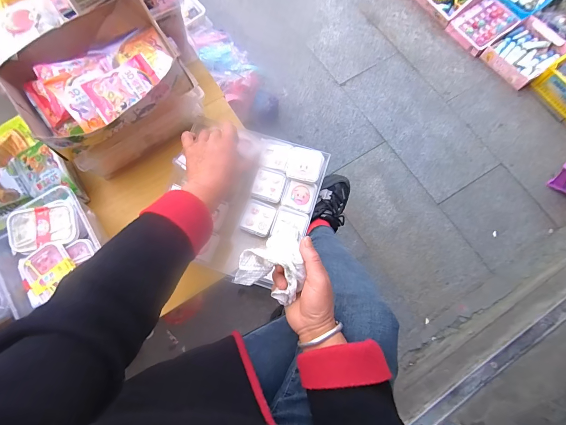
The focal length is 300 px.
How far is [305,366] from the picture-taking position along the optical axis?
35.4cm

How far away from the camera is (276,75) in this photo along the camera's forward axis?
3.955 feet

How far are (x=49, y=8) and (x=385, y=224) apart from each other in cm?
98.9

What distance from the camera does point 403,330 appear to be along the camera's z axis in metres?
0.953

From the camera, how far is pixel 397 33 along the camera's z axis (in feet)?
4.255

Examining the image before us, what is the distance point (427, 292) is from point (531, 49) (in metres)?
1.009

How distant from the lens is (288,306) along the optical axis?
0.404 m

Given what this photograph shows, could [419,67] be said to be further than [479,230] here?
Yes

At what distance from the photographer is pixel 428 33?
128.1 centimetres

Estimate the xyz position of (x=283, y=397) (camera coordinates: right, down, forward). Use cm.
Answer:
(0.0, 25.9, 40.9)

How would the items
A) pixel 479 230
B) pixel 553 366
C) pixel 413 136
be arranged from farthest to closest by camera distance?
1. pixel 413 136
2. pixel 479 230
3. pixel 553 366

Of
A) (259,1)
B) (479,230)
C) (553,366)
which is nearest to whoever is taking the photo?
(553,366)

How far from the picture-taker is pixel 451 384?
851 mm

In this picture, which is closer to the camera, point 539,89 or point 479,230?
point 479,230

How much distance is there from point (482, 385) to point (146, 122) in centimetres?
105.6

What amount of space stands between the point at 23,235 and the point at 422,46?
4.724ft

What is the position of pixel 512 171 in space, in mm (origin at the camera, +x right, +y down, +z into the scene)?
(801, -140, 1114)

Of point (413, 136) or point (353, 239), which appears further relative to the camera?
point (413, 136)

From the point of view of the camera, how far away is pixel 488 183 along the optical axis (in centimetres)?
111.1

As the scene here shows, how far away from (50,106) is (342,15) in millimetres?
1248

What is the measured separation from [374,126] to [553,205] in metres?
0.658

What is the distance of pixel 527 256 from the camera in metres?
0.992

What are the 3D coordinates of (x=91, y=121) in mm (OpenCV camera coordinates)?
(-276, -130, 422)
